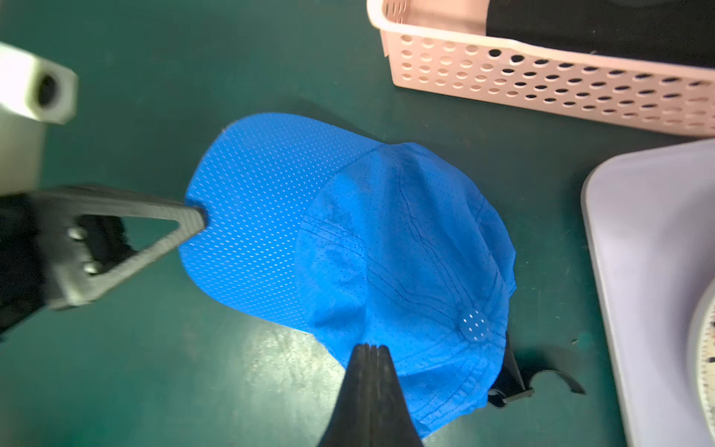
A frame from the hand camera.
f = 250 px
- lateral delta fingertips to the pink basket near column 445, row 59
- Approximately 5.9cm right.
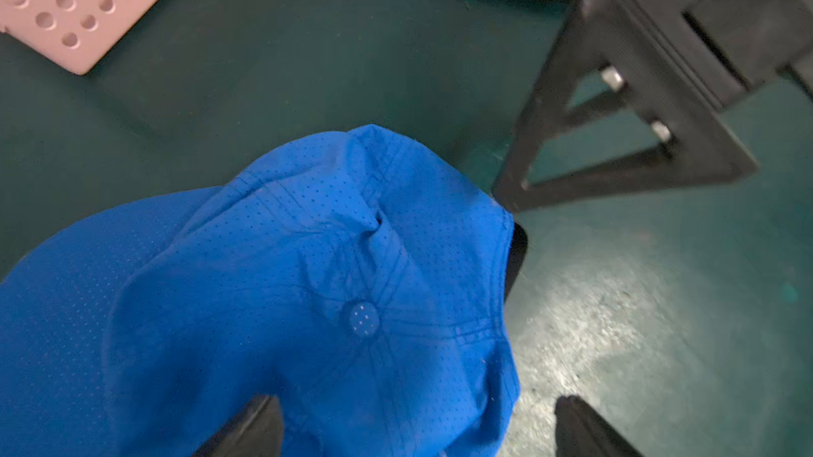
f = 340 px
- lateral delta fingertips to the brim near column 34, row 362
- Approximately 20.1cm left.
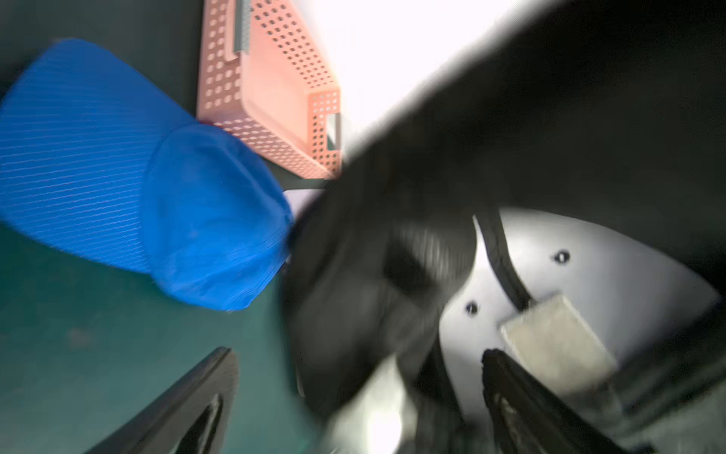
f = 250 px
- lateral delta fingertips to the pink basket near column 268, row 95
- Approximately 15.3cm left.
